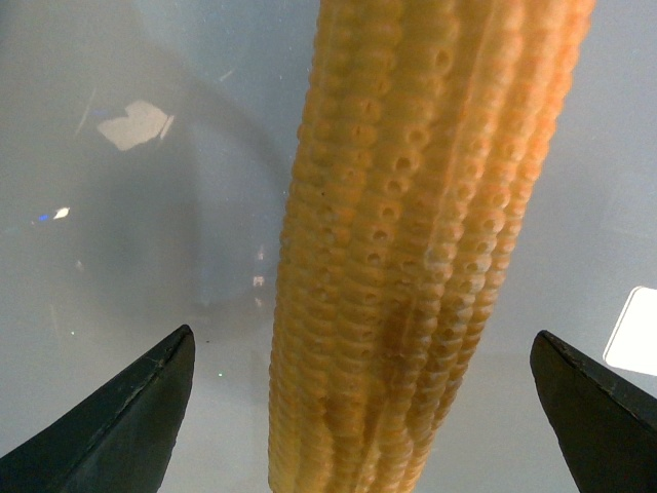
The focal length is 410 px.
How far is the spot at (16,309) from the spot at (515,37)? Report lengths in cm. -> About 16.1 cm, straight-line.
I'd like to know the distance between the spot at (492,180) and the spot at (175,205). Report lengths in cm. -> It's about 9.5 cm.
In terms of distance to the camera, which is greater: the spot at (515,37) or the spot at (16,309)? -> The spot at (16,309), by depth.
Roughly how far is the spot at (632,262) from the spot at (419,210) in the actual scene? Report lengths in cm. -> Straight line: 9.6 cm.
